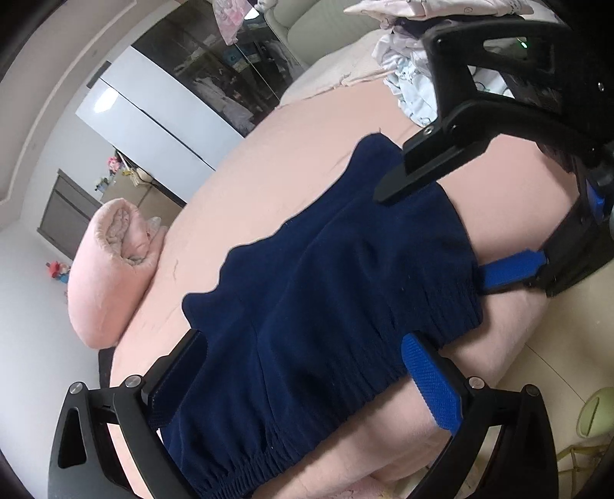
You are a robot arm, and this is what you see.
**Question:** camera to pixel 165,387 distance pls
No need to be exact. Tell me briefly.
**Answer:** 7 cm, roughly.

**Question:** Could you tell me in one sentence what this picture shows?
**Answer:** Black gripper fingers are around a dark garment with a gathered elastic edge, laid on a pink-covered bed in a bedroom with a rolled quilt and cabinets behind.

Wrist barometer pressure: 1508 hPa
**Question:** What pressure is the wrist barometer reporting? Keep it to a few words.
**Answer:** 1508 hPa

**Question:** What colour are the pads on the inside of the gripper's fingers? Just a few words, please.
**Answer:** Bright blue

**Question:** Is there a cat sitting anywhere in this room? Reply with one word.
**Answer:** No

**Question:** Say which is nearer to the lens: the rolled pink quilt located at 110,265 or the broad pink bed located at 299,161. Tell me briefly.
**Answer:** The broad pink bed, I think.

